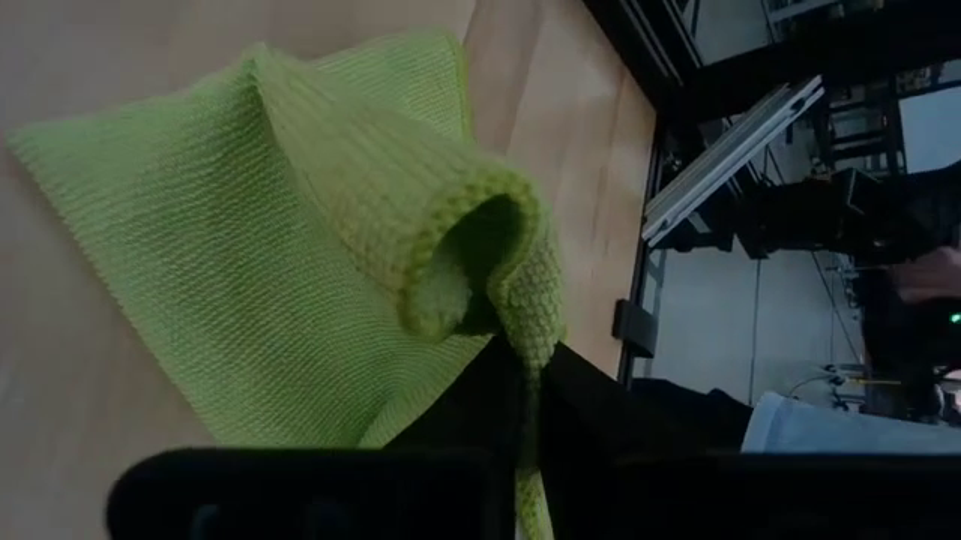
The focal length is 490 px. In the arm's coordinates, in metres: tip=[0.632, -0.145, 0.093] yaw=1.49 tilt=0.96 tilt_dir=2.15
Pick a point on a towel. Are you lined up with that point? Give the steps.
Towel: pixel (271, 257)
Going straight down, the gripper lands at: (325, 360)
Offset right in the picture ≈ -0.023 m
Offset up in the picture ≈ 0.032 m
Picture right, in the arm's axes = (cos(yaw), sin(yaw)) = (cos(1.49), sin(1.49)) = (0.081, 0.997)
Picture up, in the arm's axes = (-sin(yaw), cos(yaw)) = (-0.997, 0.081)
Move = offset right × picture right + offset up × picture up = -0.023 × (0.081, 0.997) + 0.032 × (-0.997, 0.081) = (-0.034, -0.020) m
Target = tip + move = (0.632, -0.145) + (-0.034, -0.020) = (0.598, -0.165) m
Length of the move = √((-0.034)² + (-0.020)²) = 0.039 m
Lined up (within 0.02 m)? 0.039 ≥ 0.02, so no
